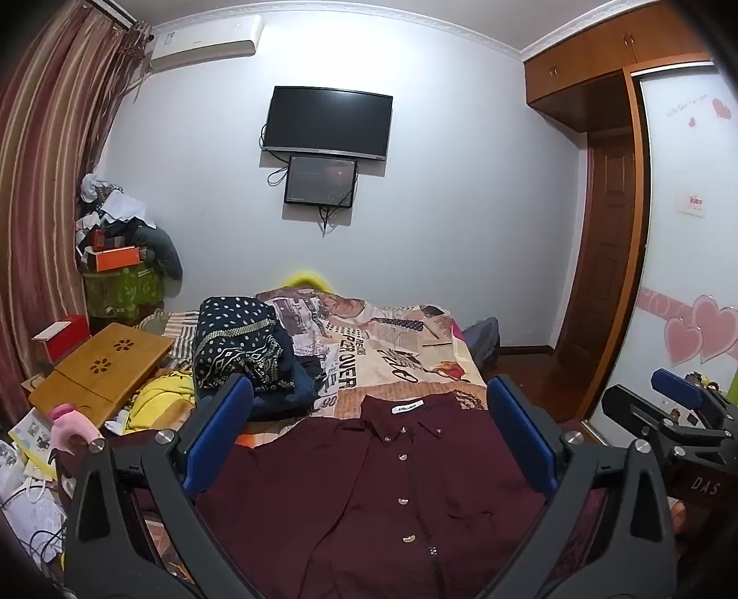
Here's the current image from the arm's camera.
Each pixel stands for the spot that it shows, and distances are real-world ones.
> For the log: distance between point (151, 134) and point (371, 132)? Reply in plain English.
Point (151, 134) and point (371, 132) are 1.50 meters apart.
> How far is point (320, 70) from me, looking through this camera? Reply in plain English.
The distance from the camera to point (320, 70) is 1.32 meters.
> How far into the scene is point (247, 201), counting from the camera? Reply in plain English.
Point (247, 201) has a depth from the camera of 1.51 meters.
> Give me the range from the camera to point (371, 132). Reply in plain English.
The distance from the camera to point (371, 132) is 1.43 meters.
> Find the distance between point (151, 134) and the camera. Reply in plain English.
The depth of point (151, 134) is 1.24 meters.
